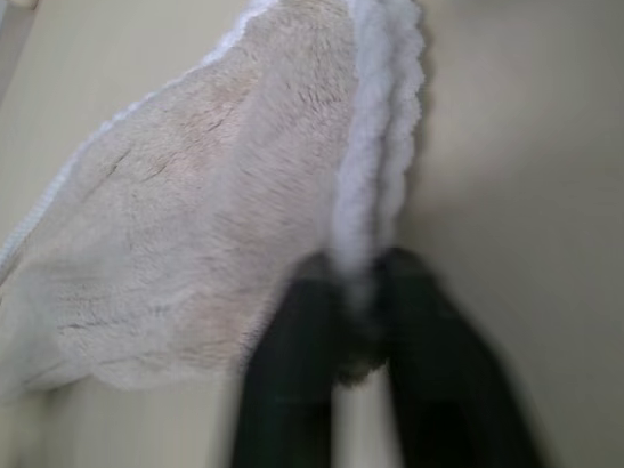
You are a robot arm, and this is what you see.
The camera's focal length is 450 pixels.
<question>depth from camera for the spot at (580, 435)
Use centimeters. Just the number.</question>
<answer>7</answer>
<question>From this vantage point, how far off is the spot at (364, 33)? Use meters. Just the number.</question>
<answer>0.10</answer>
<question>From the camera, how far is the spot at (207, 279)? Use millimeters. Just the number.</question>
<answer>120</answer>
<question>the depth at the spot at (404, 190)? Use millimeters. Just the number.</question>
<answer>90</answer>
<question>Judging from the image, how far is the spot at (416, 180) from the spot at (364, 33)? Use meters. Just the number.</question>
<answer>0.04</answer>
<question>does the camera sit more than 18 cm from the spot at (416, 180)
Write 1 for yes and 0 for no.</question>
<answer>0</answer>
